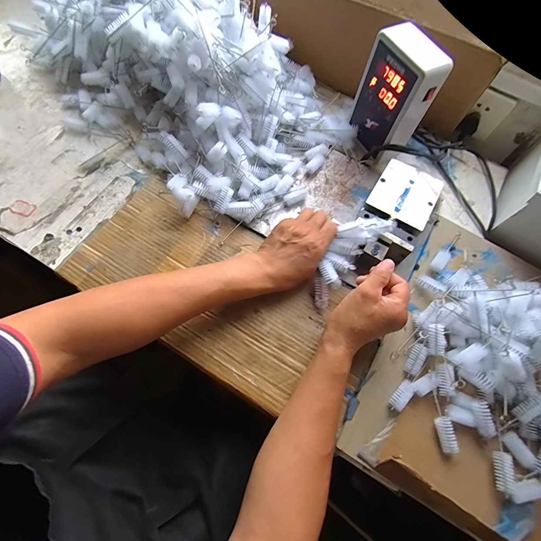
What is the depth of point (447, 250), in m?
0.493
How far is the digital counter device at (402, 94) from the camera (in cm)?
51.0
